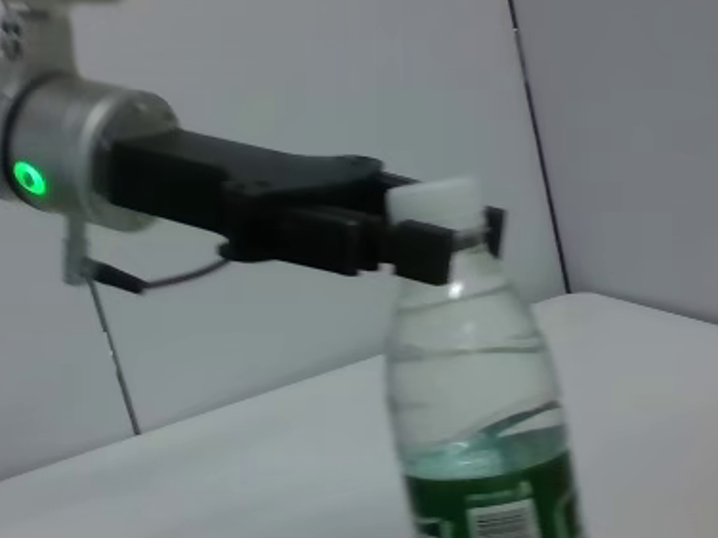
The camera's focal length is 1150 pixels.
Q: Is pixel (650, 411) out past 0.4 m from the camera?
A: yes
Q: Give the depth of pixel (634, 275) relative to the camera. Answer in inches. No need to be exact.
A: 37
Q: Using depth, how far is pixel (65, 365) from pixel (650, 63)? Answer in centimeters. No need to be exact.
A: 49
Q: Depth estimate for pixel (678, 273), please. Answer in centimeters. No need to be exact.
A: 88
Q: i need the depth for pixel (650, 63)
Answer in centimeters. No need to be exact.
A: 84
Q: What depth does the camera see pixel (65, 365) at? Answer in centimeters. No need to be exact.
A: 89
